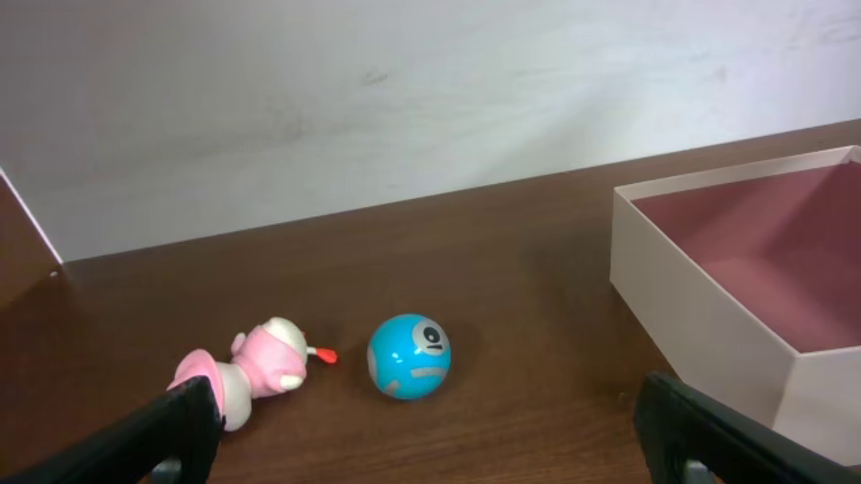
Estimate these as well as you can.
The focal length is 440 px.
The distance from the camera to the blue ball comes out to 28.8 centimeters.
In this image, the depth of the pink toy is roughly 32.0 centimeters.
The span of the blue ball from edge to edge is 5.6 centimeters.
